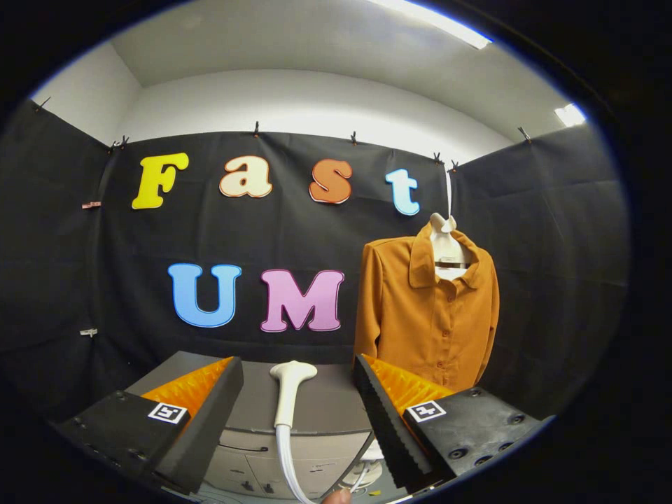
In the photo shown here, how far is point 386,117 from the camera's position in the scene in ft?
4.082

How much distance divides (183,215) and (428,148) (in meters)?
1.524

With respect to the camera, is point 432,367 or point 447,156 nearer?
point 432,367

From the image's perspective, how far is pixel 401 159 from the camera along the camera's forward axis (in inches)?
47.77

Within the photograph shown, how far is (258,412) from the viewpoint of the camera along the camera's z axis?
33.6 cm

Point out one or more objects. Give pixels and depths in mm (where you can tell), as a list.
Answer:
- black cloth wall (57,266)
- grey tabletop (330,406): 387 mm
- white hanger (444,234)
- white strap (448,189): 1354 mm
- garment steamer (291,392): 396 mm
- white hose (290,462)

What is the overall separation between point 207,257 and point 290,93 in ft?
3.980

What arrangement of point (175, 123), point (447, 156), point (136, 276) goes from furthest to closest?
1. point (447, 156)
2. point (175, 123)
3. point (136, 276)

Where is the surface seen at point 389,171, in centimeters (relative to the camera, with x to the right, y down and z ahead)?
(30.7, -50.2, 117.1)

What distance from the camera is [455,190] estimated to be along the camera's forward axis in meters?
1.312

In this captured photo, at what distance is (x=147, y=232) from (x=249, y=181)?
544 millimetres

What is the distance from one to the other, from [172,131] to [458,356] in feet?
5.390

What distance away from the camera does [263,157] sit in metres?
0.968

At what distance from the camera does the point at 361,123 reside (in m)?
1.180

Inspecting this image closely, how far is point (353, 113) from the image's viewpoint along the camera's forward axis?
46.28 inches

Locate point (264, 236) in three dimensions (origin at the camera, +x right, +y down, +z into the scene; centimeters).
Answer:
(-30.3, -7.6, 95.0)

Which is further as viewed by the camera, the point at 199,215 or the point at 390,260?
the point at 199,215

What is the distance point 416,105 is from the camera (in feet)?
4.462
